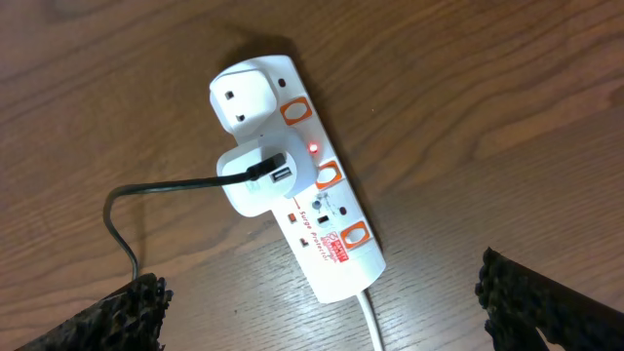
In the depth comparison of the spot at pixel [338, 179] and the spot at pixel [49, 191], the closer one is the spot at pixel [338, 179].
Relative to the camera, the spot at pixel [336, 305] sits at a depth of 0.297 m.
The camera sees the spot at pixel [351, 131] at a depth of 0.264 m.
